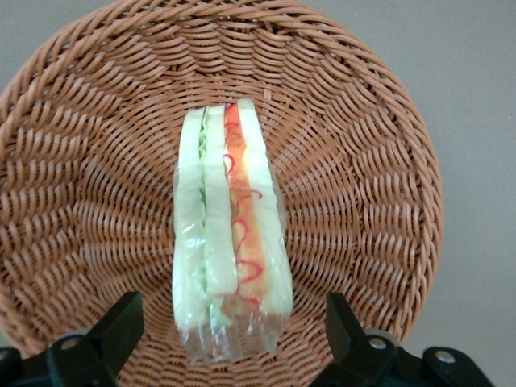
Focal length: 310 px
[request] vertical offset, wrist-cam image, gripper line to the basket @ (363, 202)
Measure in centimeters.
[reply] up by 3.5
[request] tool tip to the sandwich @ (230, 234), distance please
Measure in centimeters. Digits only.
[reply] 4.5
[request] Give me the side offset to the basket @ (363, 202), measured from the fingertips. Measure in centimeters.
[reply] right by 9.1
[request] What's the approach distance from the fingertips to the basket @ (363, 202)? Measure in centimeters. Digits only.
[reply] 8.2
